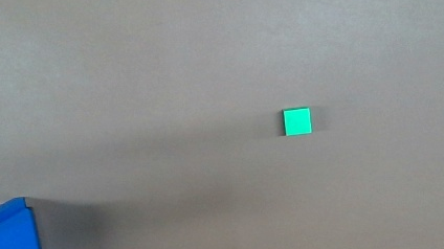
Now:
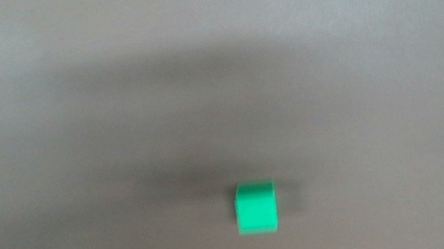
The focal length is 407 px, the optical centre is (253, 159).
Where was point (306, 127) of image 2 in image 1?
[332, 66]
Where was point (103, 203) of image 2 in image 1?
[193, 123]
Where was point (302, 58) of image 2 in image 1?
[329, 20]
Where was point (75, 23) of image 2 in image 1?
out of view
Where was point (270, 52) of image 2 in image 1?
[309, 17]
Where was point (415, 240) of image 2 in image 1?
[408, 147]
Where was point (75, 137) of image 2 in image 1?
[179, 75]
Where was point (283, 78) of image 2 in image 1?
[317, 34]
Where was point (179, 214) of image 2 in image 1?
[245, 130]
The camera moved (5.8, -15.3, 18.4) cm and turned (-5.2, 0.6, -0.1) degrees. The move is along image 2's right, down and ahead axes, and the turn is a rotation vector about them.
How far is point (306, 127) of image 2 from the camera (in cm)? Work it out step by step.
Same point in image 1: (332, 66)
Lens distortion: small
With the camera's turn undone = (332, 66) rotated by (5.2, -0.6, 0.1) degrees = (330, 27)
Disparity in y = 27 - 127 = -100 px
Pixels from centre = 27 - 159 = -132 px
Depth = (focal length · move down - pixels from centre · move ahead) / disparity = (407 · (-15.3) - (-132) · 18.4) / (-100) = (-6227.1 - (-2428.8)) / (-100) = -3798.3 / (-100) = 38.0 cm
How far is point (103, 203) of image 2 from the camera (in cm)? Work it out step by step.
Same point in image 1: (193, 123)
Lens distortion: small
With the camera's turn undone = (193, 123) rotated by (5.2, -0.6, 0.1) degrees = (188, 85)
Disparity in y = 85 - 203 = -118 px
Pixels from centre = 85 - 159 = -74 px
Depth = (focal length · move down - pixels from centre · move ahead) / disparity = (407 · (-15.3) - (-74) · 18.4) / (-118) = (-6227.1 - (-1361.6)) / (-118) = -4865.5 / (-118) = 41.2 cm
